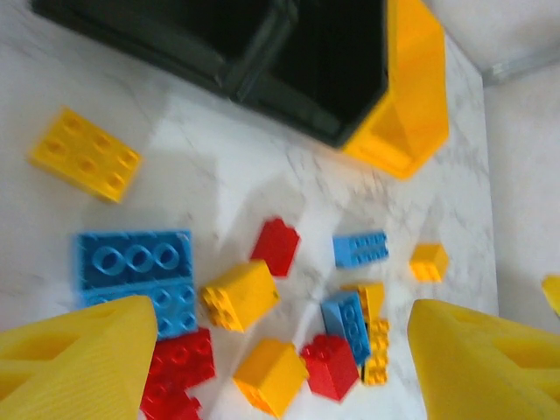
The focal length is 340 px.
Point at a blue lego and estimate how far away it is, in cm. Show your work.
Location: (341, 310)
Opposite edges: (327, 333), (365, 325)
Size in pixels = sqrt((365 - 327)^2 + (333 - 325)^2) = 39 px
Real size: about 3.7 cm
Depth = focal length * real size / size in pixels = 340 * 3.7 / 39 = 32.3 cm
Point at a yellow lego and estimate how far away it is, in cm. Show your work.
Location: (76, 150)
Opposite edges: (72, 182), (102, 130)
Size in pixels = sqrt((102 - 72)^2 + (182 - 130)^2) = 60 px
Real size: about 3.3 cm
Depth = focal length * real size / size in pixels = 340 * 3.3 / 60 = 18.7 cm
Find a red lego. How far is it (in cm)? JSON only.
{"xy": [278, 240], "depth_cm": 27.2}
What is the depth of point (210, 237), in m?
0.25
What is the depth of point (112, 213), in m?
0.21
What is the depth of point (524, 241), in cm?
65.3
